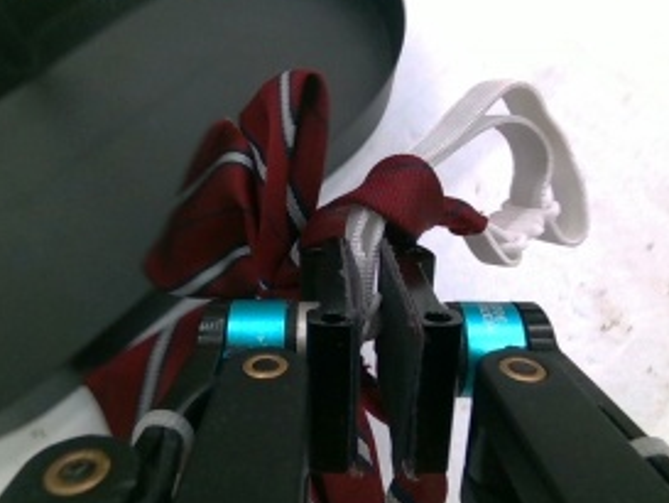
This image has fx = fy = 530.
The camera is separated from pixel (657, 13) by 10.7 inches.
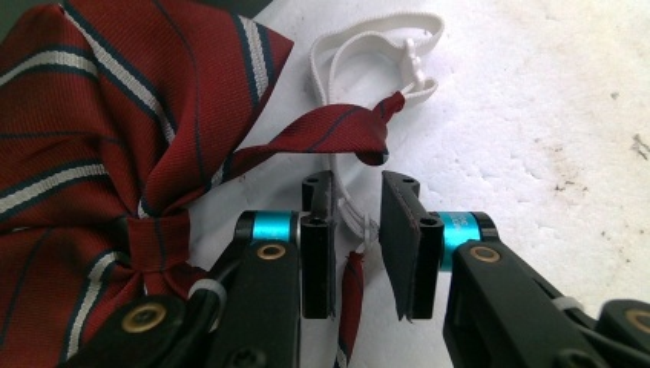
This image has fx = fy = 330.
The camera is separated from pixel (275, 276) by 2.4 inches.
